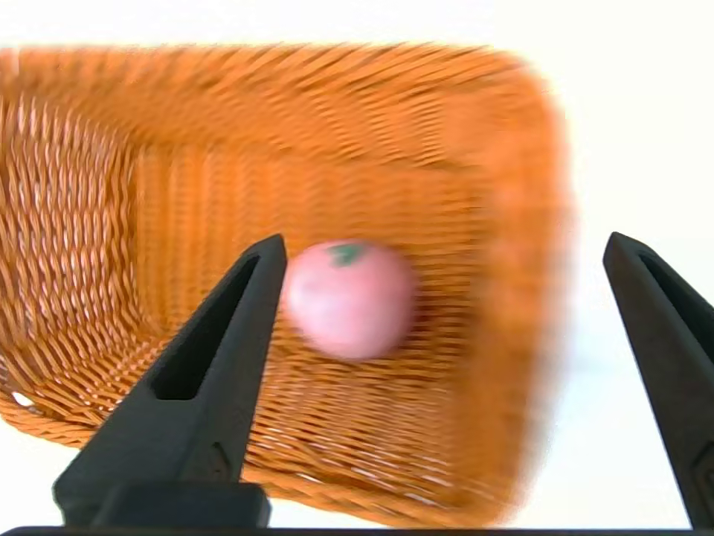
[request] depth of the basket at (72, 246)
Answer in a sentence.
[reply] From the lens, the basket at (72, 246) is about 0.305 metres away.
[request] Which one is farther, camera-wise: the spot at pixel (7, 300) or the spot at pixel (483, 502)? Answer in a sentence.
[reply] For the spot at pixel (7, 300) versus the spot at pixel (483, 502), the deeper object is the spot at pixel (7, 300).
[request] In terms of distance from the camera, by what margin does the peach at (349, 299) exceed the spot at pixel (422, 48)? Answer in a sentence.
[reply] Measured from the camera, the peach at (349, 299) sits behind the spot at pixel (422, 48) by 0.043 metres.
[request] Measure the straight-line distance from the basket at (72, 246) to the peach at (349, 299). Answer in a sentence.
[reply] The direct distance between the basket at (72, 246) and the peach at (349, 299) works out to 0.184 metres.
[request] Depth of the spot at pixel (154, 129) from the viewer? Answer in a sentence.
[reply] The distance from the camera to the spot at pixel (154, 129) is 0.304 metres.
[request] Judging from the image, how far is the spot at pixel (336, 350) from the spot at pixel (422, 48)? Answer in a sentence.
[reply] The direct distance between the spot at pixel (336, 350) and the spot at pixel (422, 48) works out to 0.144 metres.
[request] How far is the spot at pixel (622, 214) from me, looking through this camera? Answer in a sentence.
[reply] Seen from the camera, the spot at pixel (622, 214) lies at a depth of 0.241 metres.
[request] What is the distance between the camera and the spot at pixel (378, 34)? Answer in a sentence.
[reply] The spot at pixel (378, 34) sits 0.278 metres from the camera.
